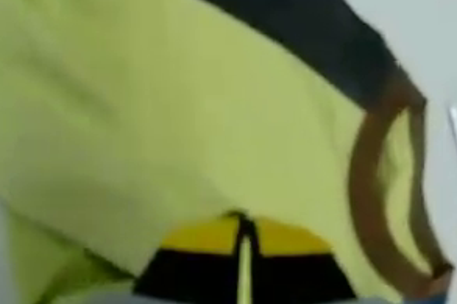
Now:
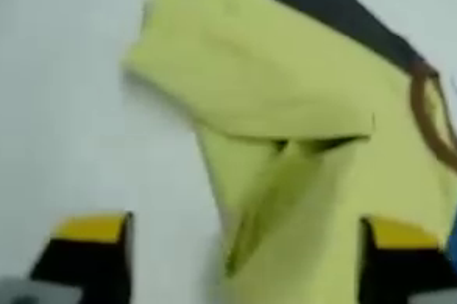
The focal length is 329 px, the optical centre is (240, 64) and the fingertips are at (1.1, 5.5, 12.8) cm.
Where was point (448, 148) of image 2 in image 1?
[397, 247]
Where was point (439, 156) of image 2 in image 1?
[373, 264]
